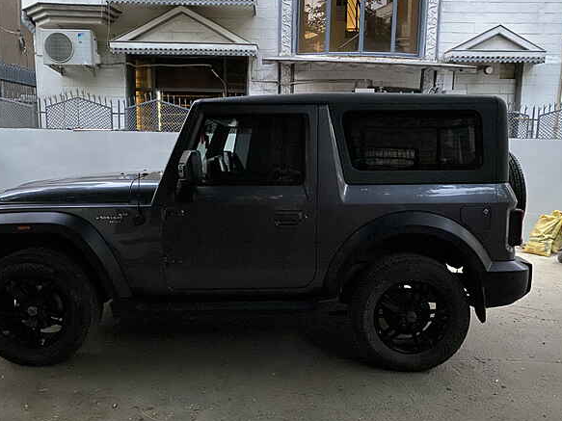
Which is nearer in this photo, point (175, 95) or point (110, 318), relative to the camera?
point (110, 318)

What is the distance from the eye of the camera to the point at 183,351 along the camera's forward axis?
144 inches

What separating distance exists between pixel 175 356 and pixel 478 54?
8933mm

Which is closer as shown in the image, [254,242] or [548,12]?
[254,242]

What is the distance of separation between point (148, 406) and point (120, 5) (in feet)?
29.1

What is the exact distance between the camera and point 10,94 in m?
9.65

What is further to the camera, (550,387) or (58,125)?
(58,125)

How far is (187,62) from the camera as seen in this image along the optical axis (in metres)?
10.4

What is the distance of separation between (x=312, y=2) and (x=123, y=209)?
26.9 ft

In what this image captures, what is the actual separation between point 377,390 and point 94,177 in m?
2.79

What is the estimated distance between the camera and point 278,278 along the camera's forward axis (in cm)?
329

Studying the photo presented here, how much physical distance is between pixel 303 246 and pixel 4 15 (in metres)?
17.6

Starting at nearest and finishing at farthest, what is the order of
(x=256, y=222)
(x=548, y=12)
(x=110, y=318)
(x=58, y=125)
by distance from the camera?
(x=256, y=222) < (x=110, y=318) < (x=58, y=125) < (x=548, y=12)

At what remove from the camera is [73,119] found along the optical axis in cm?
794

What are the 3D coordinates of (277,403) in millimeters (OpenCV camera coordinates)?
(-25, 1273, 2971)

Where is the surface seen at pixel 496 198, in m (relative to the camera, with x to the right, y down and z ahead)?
(1.54, -0.08, 3.17)

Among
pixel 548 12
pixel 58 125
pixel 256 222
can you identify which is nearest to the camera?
pixel 256 222

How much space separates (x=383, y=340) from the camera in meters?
3.35

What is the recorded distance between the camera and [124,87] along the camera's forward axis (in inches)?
392

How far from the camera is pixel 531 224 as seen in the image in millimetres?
7719

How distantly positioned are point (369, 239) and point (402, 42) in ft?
26.4

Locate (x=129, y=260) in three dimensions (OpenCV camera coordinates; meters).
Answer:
(-1.10, 0.36, 3.24)

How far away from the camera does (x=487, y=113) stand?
3176 millimetres
